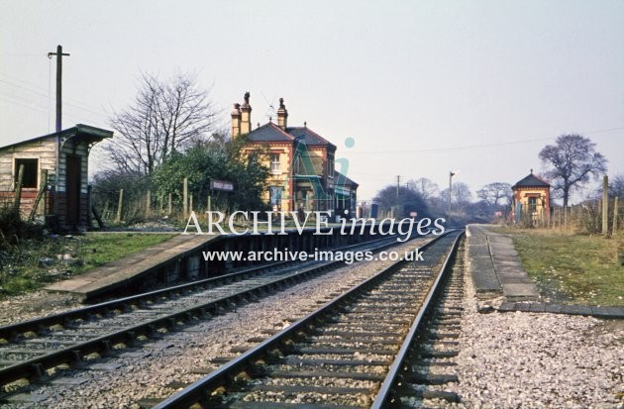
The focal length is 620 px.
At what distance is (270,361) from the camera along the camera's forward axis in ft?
20.3

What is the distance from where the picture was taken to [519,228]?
44312mm

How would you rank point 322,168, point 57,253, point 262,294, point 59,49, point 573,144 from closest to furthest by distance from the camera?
point 262,294 < point 57,253 < point 59,49 < point 322,168 < point 573,144

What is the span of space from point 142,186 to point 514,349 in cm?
2561

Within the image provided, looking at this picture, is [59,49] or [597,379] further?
[59,49]

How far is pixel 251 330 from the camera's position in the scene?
8.20 meters

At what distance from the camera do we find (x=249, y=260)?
19312 mm

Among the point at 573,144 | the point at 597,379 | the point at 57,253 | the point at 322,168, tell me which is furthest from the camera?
the point at 573,144

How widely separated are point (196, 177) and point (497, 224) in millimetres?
54286

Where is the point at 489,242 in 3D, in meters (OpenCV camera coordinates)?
(7.33, 1.55, 25.48)

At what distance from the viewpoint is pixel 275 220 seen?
35000 mm

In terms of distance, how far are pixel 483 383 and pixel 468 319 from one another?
3.64 m

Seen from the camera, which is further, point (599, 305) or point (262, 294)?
point (262, 294)

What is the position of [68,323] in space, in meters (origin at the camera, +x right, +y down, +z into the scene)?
(-3.33, 1.63, 8.47)

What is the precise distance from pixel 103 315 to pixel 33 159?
11.3 metres

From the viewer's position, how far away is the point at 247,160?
3362cm

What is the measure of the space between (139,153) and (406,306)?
33.5 meters

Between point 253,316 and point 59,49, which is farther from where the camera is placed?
point 59,49

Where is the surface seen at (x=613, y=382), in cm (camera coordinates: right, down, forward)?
(266, 157, 546)

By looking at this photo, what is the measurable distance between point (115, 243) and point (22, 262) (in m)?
3.49

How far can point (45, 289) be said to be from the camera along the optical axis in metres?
11.1

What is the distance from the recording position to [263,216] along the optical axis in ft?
108

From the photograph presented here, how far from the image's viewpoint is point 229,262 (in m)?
17.9
